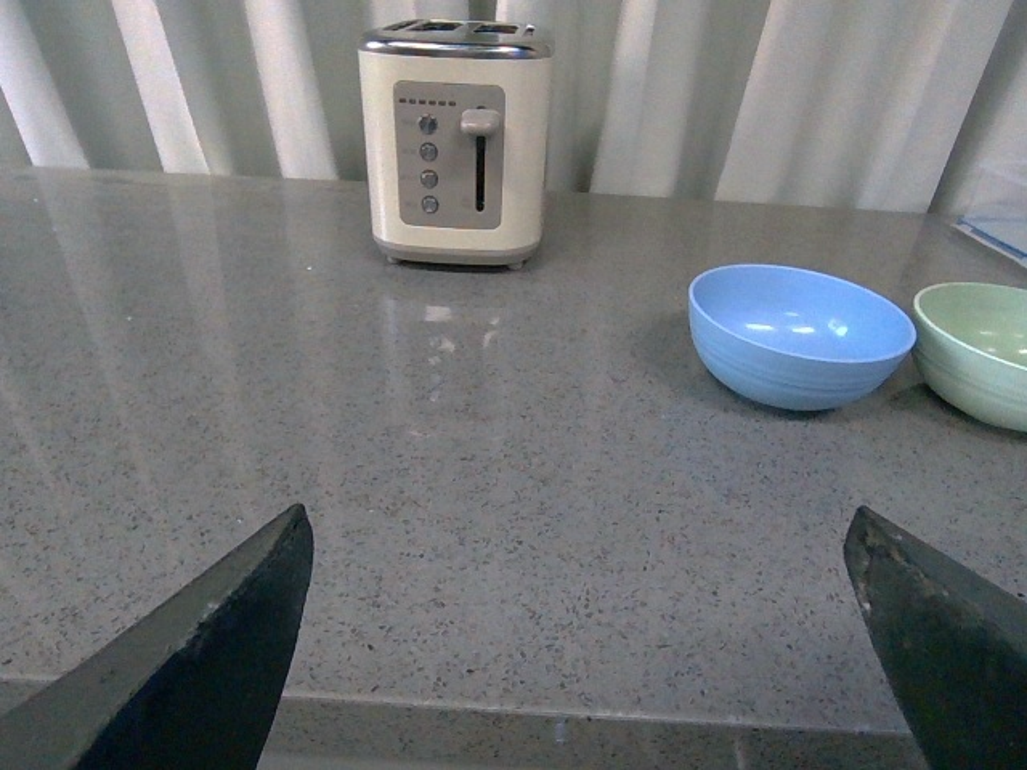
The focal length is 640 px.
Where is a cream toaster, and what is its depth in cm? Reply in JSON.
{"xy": [454, 92], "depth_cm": 46.8}
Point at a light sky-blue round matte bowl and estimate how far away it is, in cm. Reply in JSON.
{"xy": [796, 337], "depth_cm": 44.0}
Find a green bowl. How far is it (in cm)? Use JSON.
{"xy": [971, 324], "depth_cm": 44.1}
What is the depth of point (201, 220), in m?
0.661
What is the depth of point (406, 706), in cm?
22.7
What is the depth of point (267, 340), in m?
0.446
